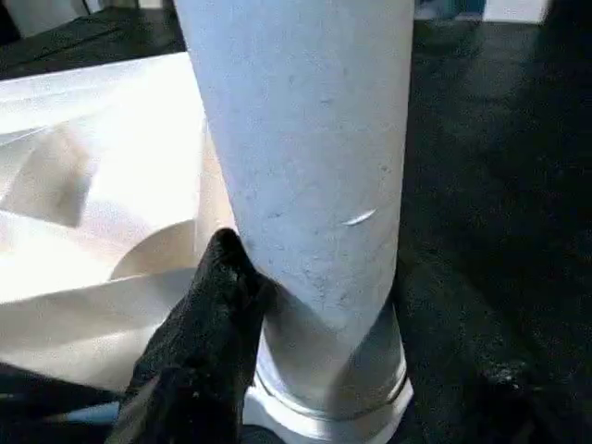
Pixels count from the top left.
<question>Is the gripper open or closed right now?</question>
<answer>The gripper's dark fingers are apart, with the white cylindrical part between them.</answer>
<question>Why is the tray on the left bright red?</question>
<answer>The tray on the left isn't red; it is white.</answer>
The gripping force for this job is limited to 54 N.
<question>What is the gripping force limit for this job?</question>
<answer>The gripping force limit is 54 N.</answer>
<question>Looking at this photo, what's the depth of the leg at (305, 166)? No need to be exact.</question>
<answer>roughly 7cm</answer>
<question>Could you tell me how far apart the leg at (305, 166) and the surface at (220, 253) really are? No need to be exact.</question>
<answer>roughly 3cm</answer>
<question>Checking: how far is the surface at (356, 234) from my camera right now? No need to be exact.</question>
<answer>roughly 8cm</answer>
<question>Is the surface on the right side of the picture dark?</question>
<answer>Yes, it's dark.</answer>
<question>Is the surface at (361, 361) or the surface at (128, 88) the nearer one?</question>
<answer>the surface at (361, 361)</answer>
